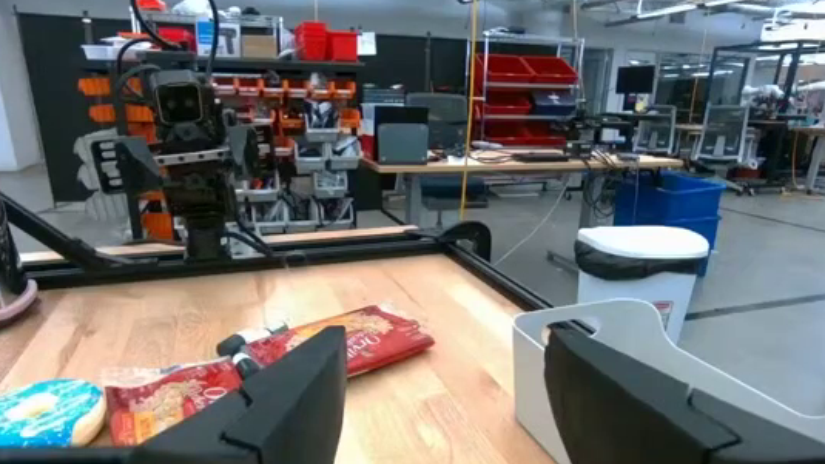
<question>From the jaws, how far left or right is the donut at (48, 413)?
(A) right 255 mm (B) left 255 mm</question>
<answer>(B)</answer>
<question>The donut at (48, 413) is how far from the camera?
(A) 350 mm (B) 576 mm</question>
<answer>(A)</answer>
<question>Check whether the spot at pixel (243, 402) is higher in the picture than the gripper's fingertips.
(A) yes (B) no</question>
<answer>(B)</answer>
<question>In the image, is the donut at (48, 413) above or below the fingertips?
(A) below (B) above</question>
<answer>(A)</answer>
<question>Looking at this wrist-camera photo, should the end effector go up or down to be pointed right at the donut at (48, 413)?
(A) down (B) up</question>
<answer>(A)</answer>
